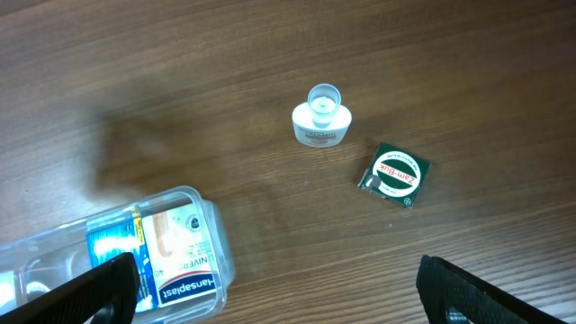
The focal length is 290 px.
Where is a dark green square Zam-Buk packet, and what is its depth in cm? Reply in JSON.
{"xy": [392, 179], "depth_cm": 35.7}
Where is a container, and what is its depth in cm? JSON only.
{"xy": [50, 256], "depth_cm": 40.2}
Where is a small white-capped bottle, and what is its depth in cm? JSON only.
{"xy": [320, 116], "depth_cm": 28.6}
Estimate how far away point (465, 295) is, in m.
0.073
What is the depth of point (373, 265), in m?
0.367
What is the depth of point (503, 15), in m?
0.414
